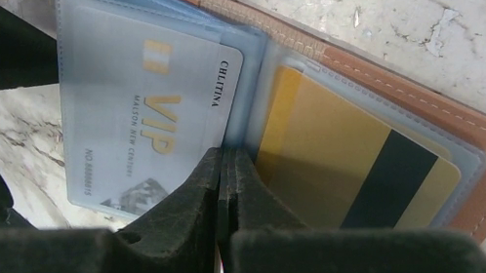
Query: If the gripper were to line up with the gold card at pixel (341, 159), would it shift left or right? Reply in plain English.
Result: I'd say right.
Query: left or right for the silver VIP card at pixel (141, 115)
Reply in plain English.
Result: Left.
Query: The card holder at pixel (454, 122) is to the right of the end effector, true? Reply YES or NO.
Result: YES
